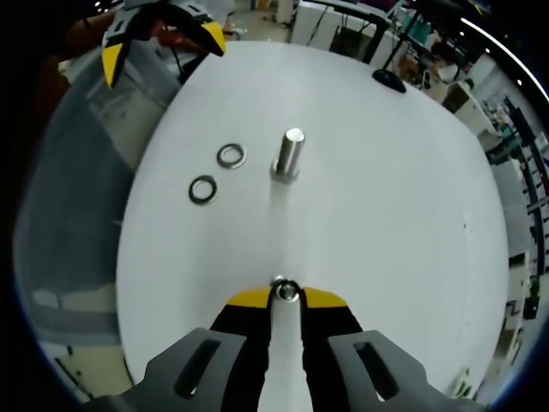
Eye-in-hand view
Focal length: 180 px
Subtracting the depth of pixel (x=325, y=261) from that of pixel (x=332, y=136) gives 5.4 centimetres.
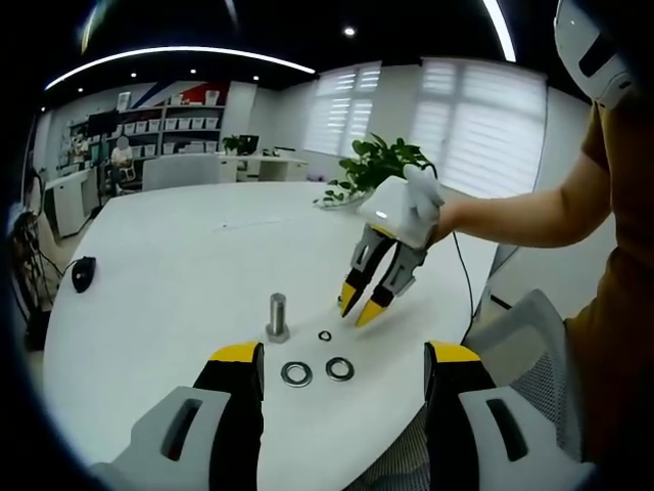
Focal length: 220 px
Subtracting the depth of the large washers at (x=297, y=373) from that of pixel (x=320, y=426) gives -5.4 centimetres.
